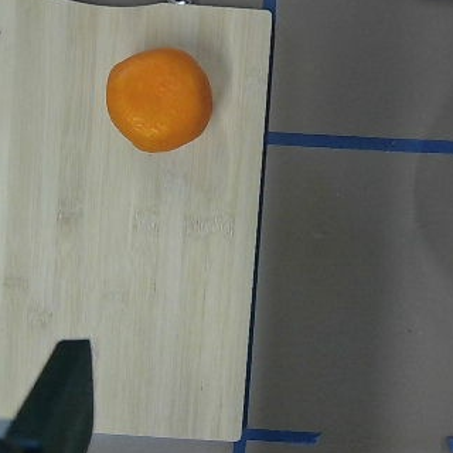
With the cutting board at pixel 77,234 as the fixed target, is the orange at pixel 159,88 moved down or up in the image? Answer: down
in this photo, which way does the orange at pixel 159,88 have to slide to end up at the cutting board at pixel 77,234: right or left? Answer: left
Is the width of the orange at pixel 159,88 small enough for fingers that open to 4.2 cm? Return a boolean. Answer: false
